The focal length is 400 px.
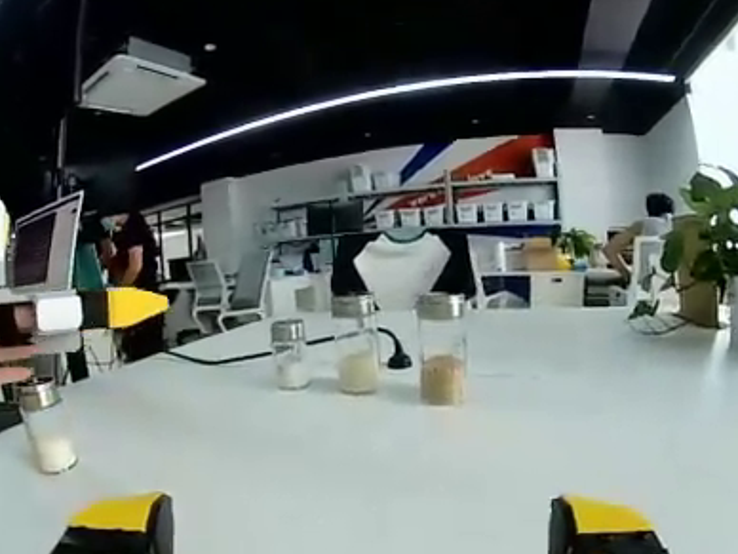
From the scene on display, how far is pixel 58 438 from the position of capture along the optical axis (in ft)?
0.861

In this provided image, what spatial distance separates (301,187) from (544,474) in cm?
581.1

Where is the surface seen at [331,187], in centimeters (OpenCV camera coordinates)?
(-52.3, -128.5, 562.7)

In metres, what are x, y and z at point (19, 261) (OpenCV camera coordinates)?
(-0.833, -0.066, 0.691)

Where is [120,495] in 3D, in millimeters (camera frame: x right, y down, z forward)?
(-200, 170, 239)

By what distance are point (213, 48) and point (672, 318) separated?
10.157 feet

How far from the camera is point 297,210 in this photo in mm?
5709

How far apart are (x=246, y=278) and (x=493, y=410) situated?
7.331 feet

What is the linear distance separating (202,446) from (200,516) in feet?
0.403

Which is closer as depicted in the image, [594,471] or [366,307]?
[594,471]

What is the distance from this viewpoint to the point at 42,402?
0.836ft

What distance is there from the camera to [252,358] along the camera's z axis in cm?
64.0

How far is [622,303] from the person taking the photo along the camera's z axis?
2.027 metres

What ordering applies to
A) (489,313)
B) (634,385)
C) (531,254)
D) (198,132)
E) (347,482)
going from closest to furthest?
(347,482), (634,385), (489,313), (531,254), (198,132)

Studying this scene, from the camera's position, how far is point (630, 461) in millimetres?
245

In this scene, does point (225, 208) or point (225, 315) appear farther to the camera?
point (225, 208)

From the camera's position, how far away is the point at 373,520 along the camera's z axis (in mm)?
224

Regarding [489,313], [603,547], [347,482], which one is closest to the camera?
[603,547]

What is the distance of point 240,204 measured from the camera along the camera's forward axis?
5.736m

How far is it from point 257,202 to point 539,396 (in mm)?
5982

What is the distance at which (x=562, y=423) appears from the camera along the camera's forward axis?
0.338m

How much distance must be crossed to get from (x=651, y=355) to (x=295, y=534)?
0.584 meters

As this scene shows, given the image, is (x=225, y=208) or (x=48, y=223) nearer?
(x=48, y=223)
